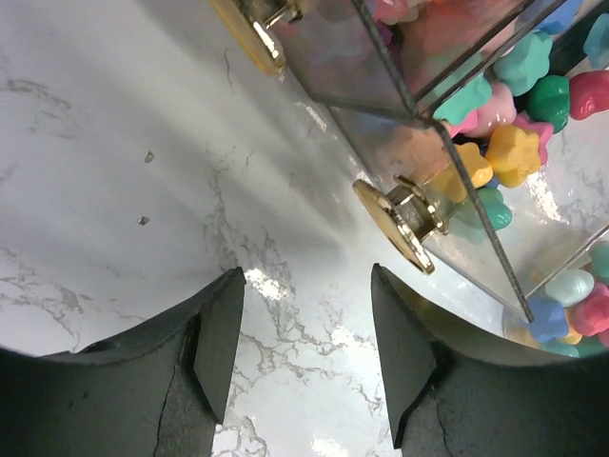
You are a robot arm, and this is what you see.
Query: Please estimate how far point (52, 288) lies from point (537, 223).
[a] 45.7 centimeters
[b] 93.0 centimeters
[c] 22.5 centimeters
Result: [c]
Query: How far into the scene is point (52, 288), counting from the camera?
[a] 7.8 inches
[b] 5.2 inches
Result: [b]
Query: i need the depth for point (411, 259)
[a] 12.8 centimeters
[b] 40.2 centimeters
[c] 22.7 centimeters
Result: [a]
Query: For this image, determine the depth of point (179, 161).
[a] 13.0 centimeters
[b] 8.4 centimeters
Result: [a]
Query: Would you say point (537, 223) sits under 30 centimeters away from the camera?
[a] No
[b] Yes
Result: [b]
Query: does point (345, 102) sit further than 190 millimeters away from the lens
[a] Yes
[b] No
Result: [b]
